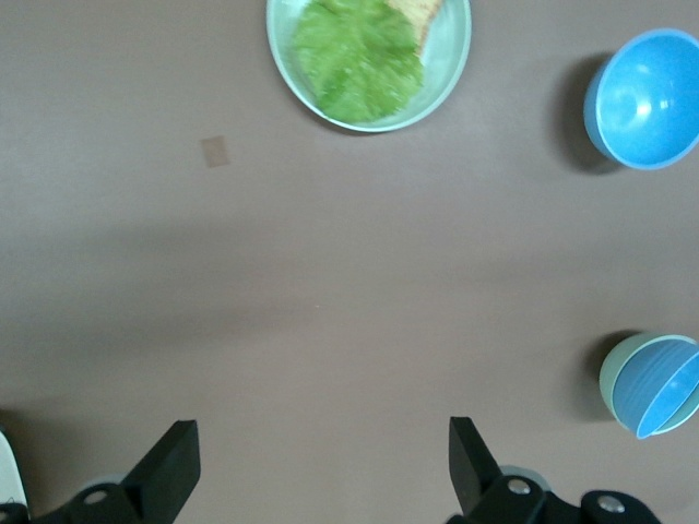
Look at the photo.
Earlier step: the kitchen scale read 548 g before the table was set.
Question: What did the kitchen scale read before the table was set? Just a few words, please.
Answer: It read 548 g

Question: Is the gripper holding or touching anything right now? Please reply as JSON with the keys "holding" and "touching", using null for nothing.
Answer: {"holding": null, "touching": null}

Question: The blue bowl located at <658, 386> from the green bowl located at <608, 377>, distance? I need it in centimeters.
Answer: 5.9 cm.

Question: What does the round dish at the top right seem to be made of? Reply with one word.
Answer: Plastic

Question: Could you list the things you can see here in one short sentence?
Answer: I can see a pale green dish with lettuce and what looks like bread, a blue bowl, a blue bowl nested in a pale green one, black gripper parts, and part of a white object at the left edge.

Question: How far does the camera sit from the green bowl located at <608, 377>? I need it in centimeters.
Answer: 52.1 cm.

